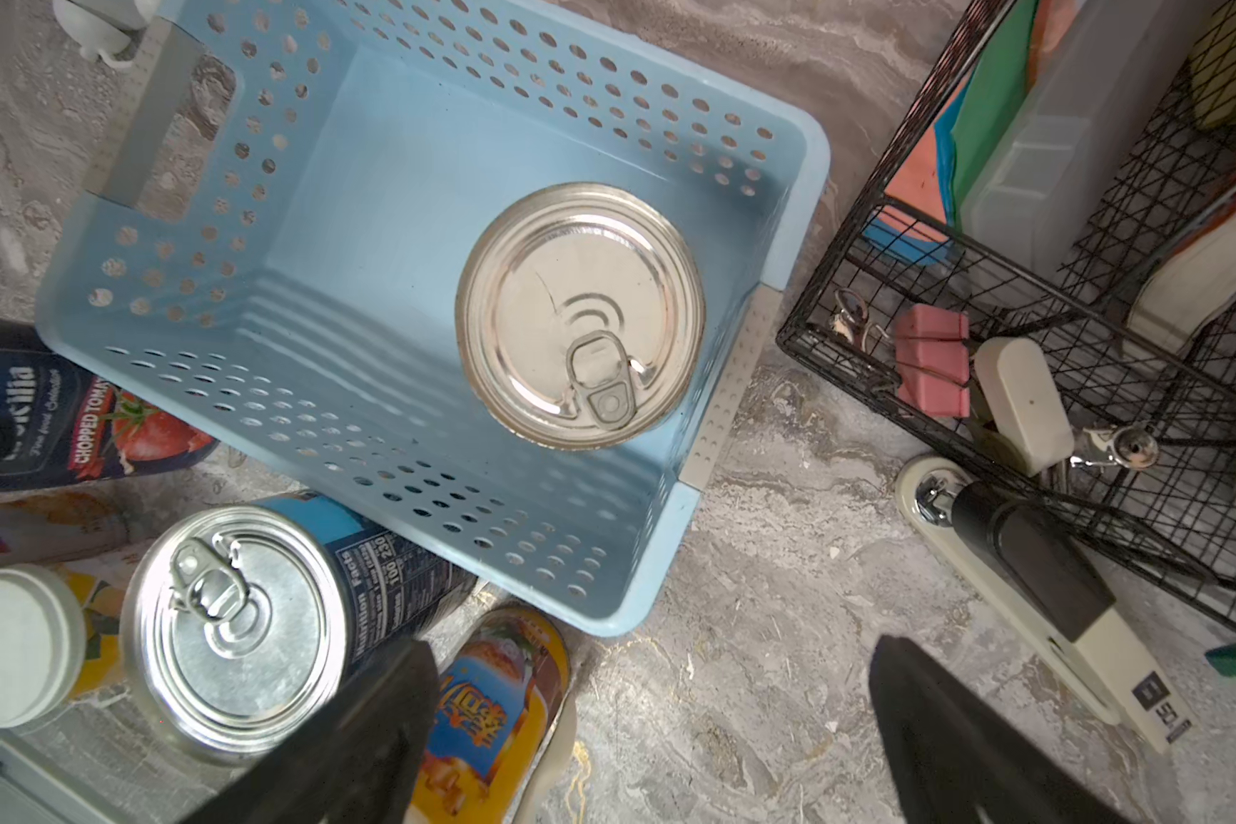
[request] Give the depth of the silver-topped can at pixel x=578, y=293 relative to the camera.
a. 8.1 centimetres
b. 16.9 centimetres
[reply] b. 16.9 centimetres
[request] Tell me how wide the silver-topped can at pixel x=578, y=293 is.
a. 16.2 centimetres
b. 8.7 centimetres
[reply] b. 8.7 centimetres
